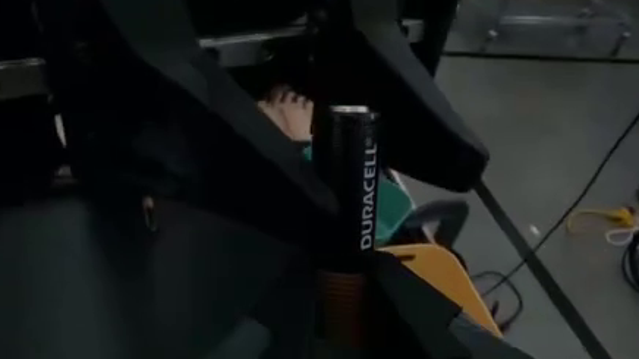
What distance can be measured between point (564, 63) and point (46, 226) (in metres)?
3.709

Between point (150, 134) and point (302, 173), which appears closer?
point (302, 173)

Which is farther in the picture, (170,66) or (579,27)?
(579,27)

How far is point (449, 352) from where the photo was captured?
0.063 metres

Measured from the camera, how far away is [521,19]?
3344 millimetres

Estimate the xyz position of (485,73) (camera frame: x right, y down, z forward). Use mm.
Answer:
(1046, -668, 3111)

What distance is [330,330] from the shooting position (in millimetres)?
95

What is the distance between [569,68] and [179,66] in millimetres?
3836

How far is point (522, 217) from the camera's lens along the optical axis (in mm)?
2083

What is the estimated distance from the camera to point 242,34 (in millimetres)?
153

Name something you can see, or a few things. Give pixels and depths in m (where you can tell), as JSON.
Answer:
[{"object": "yellow chair", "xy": [444, 285]}, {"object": "dark battery", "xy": [348, 197], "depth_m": 0.096}]

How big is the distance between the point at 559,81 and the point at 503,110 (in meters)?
0.727

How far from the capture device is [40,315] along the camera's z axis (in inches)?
17.21

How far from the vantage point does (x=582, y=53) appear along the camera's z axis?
3676 mm

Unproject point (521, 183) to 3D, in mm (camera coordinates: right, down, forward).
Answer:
(926, 22, 2270)

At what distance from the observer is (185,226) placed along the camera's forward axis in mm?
560

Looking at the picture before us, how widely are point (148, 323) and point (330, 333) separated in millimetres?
416

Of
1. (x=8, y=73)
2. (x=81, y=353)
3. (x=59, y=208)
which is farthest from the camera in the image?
(x=59, y=208)
